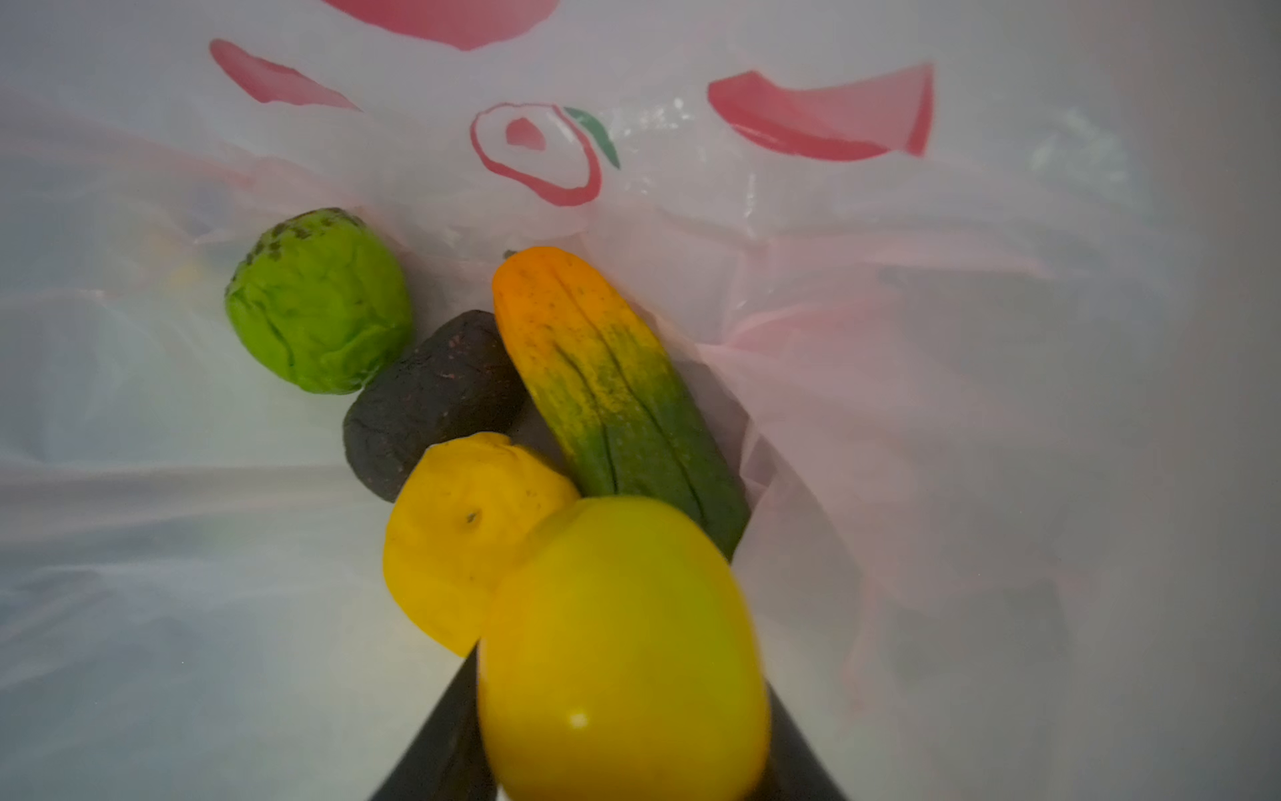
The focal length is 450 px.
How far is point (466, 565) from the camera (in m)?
0.145
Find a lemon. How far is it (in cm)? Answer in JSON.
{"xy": [464, 535], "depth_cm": 14.6}
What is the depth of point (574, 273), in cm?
16.1
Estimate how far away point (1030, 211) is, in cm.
13.9
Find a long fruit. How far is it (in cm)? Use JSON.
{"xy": [610, 388], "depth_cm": 15.2}
